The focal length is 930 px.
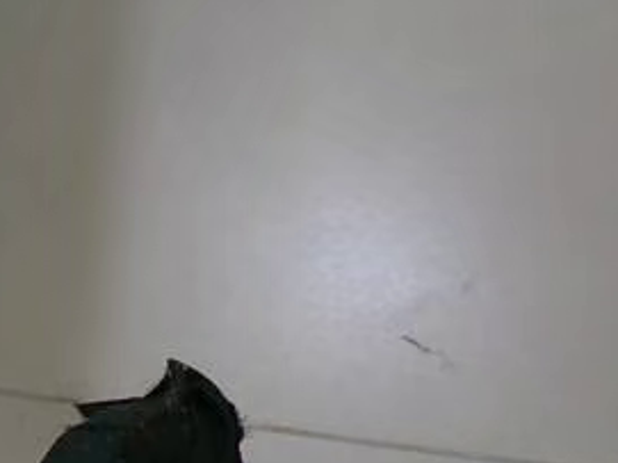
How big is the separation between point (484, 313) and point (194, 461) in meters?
0.478

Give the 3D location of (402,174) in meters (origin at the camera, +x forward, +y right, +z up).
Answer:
(0.574, 0.058, 0.034)

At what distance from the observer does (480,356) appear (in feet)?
1.817

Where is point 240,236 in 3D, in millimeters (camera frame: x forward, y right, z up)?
(597, -41, -4)

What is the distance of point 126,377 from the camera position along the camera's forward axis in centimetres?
60.7

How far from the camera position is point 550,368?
1.786 ft

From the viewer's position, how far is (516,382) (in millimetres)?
547

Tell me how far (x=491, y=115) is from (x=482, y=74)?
0.084ft

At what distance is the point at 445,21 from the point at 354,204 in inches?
4.89

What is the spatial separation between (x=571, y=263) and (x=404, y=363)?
4.68 inches

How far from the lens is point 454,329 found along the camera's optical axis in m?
0.559

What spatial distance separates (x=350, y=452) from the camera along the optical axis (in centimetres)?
56.9

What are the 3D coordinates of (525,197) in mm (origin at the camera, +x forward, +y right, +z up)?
(557, 132, 21)

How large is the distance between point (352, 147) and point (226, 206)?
0.088m

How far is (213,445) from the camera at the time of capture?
0.099m

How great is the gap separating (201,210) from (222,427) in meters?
0.505

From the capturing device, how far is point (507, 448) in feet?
1.783

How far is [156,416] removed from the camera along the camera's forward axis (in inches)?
3.47
